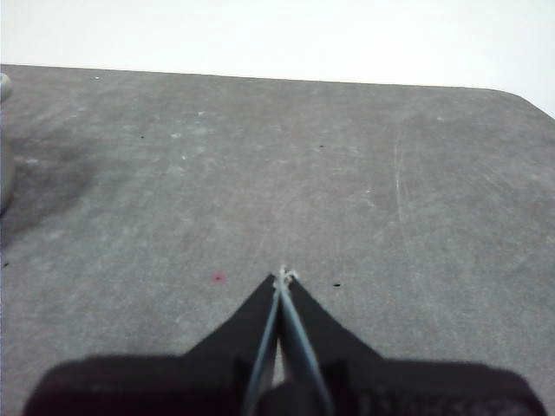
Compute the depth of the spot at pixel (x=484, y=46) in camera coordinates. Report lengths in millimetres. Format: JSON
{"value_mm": 681}

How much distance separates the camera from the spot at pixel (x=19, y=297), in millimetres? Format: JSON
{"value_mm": 266}

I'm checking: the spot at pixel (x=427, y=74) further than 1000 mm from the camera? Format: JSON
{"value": false}

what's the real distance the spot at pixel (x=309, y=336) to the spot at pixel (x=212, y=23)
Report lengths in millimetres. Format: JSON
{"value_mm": 691}

